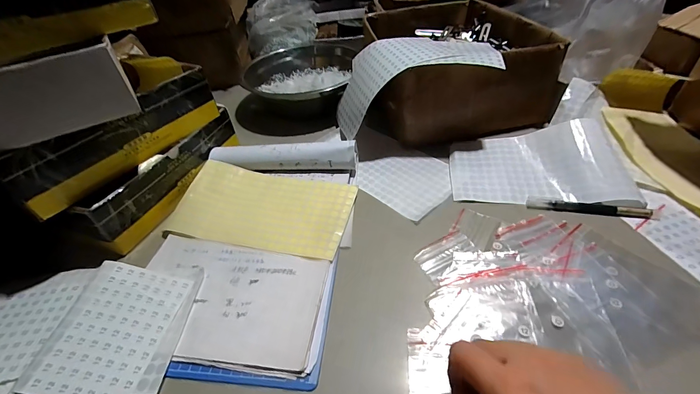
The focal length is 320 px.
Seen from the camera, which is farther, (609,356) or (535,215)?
(535,215)

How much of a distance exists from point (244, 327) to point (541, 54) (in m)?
0.515

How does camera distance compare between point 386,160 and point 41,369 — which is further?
point 386,160

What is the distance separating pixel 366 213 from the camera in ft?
1.361

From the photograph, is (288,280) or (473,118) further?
(473,118)

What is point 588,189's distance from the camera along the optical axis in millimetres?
389

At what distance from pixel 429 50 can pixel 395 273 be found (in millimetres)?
318

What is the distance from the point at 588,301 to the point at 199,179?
47.9 cm

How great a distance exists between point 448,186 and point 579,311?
20.0cm

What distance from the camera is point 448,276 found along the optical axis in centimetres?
33.5

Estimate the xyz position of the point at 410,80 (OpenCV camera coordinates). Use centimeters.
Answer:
(8.2, -15.8, 43.5)

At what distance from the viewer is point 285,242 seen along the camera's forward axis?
38.1cm

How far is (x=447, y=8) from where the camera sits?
661mm

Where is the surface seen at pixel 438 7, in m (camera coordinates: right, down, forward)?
(0.182, -0.388, 0.660)

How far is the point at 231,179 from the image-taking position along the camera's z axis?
45.6cm

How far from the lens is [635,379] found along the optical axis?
0.832ft

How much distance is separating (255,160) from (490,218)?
32.6 cm

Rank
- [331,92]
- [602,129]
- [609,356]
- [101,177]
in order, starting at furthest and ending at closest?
[331,92] > [602,129] > [101,177] > [609,356]

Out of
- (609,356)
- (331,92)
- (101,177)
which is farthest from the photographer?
(331,92)

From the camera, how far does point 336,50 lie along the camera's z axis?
639 mm

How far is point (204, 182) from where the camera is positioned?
45.3cm

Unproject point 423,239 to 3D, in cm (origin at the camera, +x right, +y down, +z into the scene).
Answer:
(8.5, 5.0, 37.4)

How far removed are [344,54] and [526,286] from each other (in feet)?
1.718
